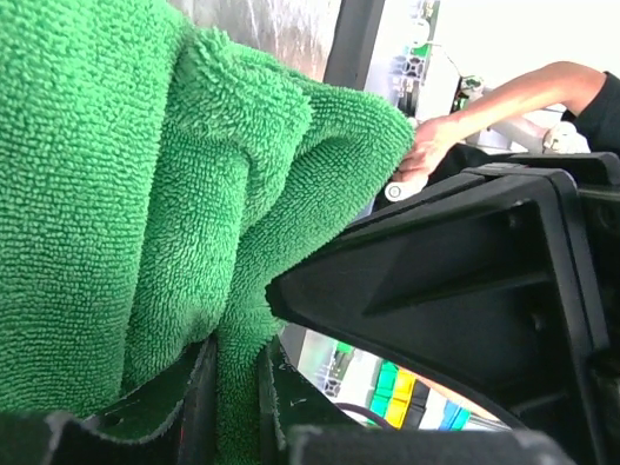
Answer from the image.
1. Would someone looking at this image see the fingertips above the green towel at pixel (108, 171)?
No
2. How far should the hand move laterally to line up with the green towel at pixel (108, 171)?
Left by 2.0 centimetres
